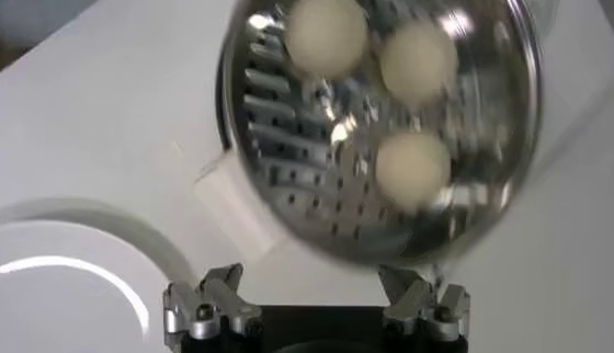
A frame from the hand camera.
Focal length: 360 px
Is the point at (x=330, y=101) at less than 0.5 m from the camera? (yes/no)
Yes
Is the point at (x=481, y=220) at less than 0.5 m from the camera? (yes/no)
Yes
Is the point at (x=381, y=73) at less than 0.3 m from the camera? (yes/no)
No
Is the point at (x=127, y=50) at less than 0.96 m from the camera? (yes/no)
Yes
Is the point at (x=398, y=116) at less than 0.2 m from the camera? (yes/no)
No
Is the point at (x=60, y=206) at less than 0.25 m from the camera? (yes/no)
No
